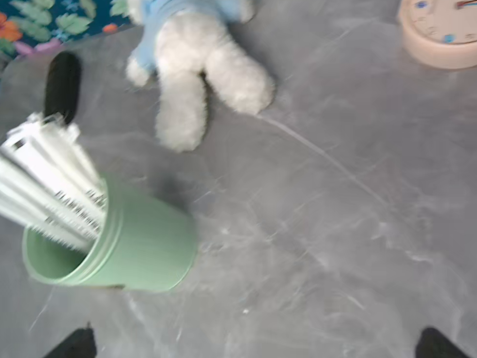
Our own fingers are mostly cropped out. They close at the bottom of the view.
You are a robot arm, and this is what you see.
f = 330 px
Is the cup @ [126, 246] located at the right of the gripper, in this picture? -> no
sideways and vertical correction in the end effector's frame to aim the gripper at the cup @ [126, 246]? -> 11.6 centimeters left / 12.1 centimeters down.
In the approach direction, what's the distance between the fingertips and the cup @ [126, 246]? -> 18.4 centimeters forward.
